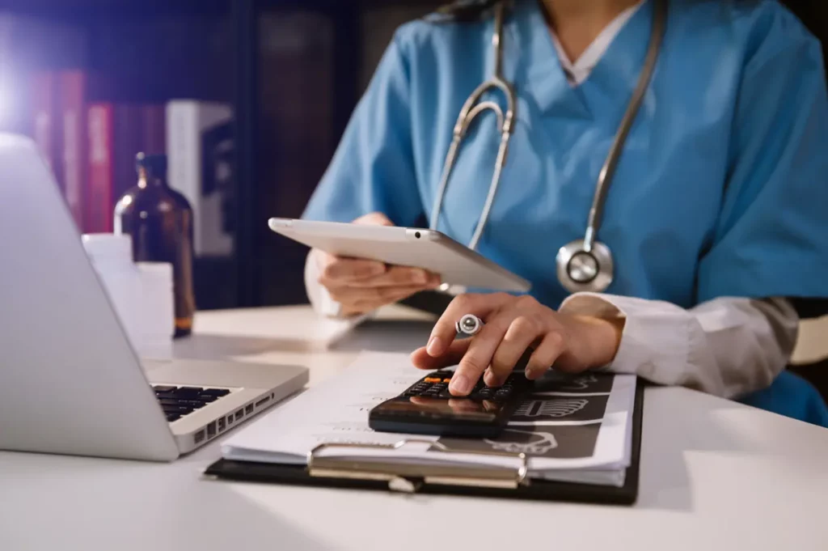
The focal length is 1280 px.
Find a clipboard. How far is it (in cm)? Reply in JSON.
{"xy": [439, 475], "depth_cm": 66.4}
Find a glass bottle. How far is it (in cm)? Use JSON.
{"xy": [161, 231], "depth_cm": 116.1}
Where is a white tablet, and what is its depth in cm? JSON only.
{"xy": [403, 250], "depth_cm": 89.5}
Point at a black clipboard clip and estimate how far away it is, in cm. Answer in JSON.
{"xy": [417, 472], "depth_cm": 66.5}
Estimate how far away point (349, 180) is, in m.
1.306
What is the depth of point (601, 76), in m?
1.149
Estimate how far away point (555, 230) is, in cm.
115.0
